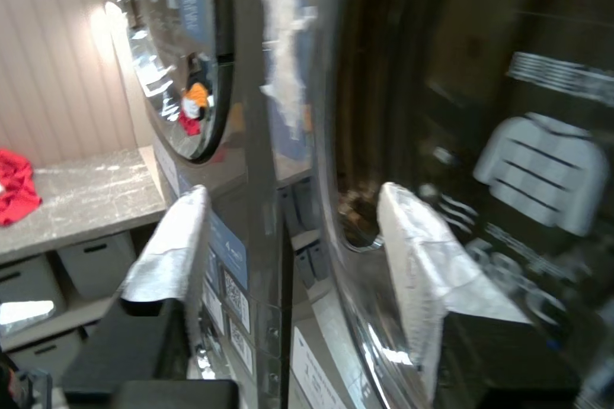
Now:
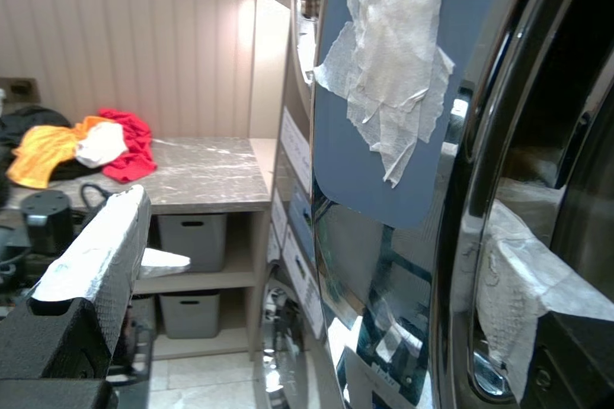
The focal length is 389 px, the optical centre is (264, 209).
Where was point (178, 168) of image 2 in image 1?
[66, 197]
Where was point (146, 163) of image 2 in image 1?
[29, 198]
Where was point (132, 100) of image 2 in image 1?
out of view
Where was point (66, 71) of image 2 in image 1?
out of view
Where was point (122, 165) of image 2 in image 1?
[3, 207]
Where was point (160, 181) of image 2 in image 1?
[48, 214]
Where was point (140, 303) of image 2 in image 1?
[63, 341]
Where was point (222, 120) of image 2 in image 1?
[105, 135]
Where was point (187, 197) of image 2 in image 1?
[79, 225]
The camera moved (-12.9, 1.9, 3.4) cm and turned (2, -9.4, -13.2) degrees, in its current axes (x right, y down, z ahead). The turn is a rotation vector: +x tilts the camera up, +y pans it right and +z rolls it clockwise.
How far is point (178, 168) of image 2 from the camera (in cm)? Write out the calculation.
Same point in image 1: (66, 197)
Lens distortion: small
Corrected for the turn = (66, 197) rotated by (-2, 9.4, 13.2) degrees = (146, 176)
Shift in x = 146 − 178 = -32 px
Pixels from centre = 146 − 264 = -118 px
Depth = (focal length × move right − pixels from centre × move ahead) ÷ shift = (389 × (-12.9) − (-118) × 3.4) ÷ (-32) = (-5018.1 − (-401.2)) ÷ (-32) = -4616.9 ÷ (-32) = 144.3 cm
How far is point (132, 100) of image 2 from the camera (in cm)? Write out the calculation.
Same point in image 1: out of view, so can't triangulate
Estimated depth ≈ 152.4 cm
